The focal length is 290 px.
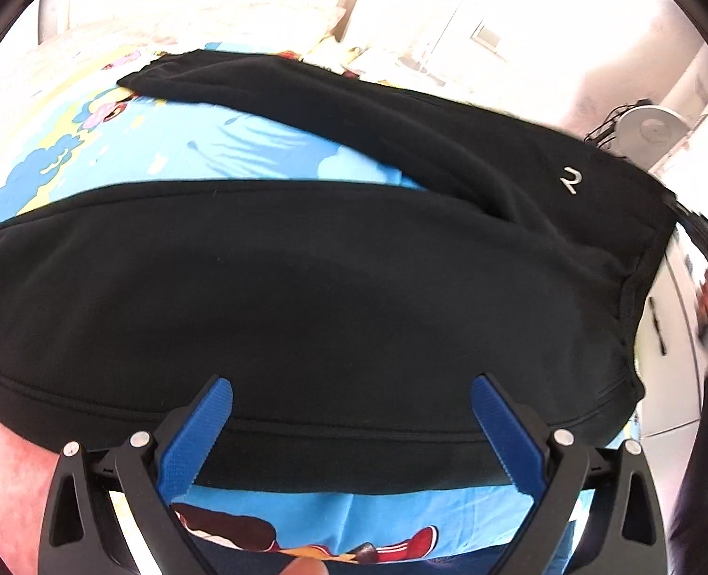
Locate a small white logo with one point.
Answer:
(571, 182)

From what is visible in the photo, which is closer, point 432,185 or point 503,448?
point 503,448

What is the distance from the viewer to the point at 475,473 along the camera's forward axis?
156mm

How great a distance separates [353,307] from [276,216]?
8.2 cm

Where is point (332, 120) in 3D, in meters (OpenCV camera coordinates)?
(-0.022, -0.168, 0.257)

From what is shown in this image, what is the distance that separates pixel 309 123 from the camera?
0.257 m

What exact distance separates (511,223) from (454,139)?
0.152 meters

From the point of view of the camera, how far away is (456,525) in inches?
5.71

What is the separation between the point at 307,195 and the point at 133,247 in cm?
13.1

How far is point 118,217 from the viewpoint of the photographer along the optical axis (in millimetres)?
155

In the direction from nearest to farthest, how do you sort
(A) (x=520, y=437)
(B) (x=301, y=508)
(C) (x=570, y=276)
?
(A) (x=520, y=437) → (B) (x=301, y=508) → (C) (x=570, y=276)

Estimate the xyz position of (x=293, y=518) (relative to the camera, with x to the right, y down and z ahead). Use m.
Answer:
(-0.034, 0.130, 0.123)

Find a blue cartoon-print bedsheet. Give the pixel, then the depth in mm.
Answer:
(213,147), 219 mm

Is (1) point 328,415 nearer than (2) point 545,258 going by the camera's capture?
Yes

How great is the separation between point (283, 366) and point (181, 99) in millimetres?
324

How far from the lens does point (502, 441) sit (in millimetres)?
78

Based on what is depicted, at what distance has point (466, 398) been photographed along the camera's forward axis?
0.582 ft

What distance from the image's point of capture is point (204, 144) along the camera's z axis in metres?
0.218

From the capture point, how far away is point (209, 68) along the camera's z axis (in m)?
0.249
